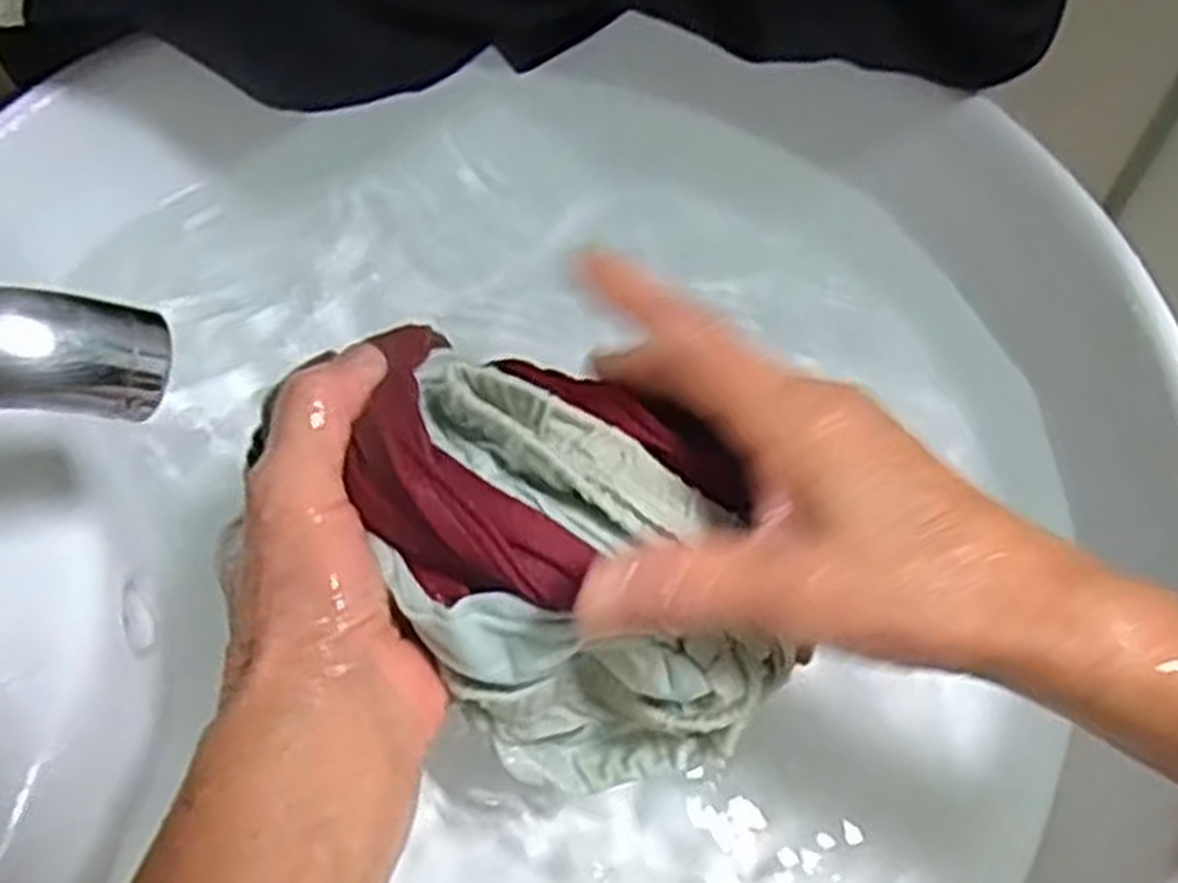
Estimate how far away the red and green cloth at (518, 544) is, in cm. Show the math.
Opposite edges: (562, 372), (562, 794)
Physical size ≈ 12.2 cm
Size in pixels = 794 − 372 = 422 px
Focal length ≈ 1080 px
Distance from the camera = focal length × physical size ÷ size in pixels = 1080 × 12.2 ÷ 422 = 31.2 cm
